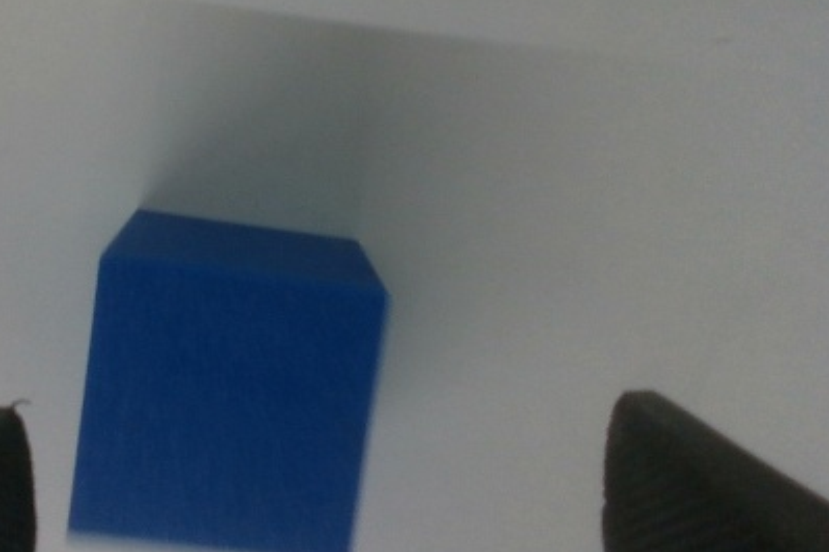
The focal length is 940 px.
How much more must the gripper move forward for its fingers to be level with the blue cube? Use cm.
4.6 cm

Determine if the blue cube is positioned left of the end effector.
yes

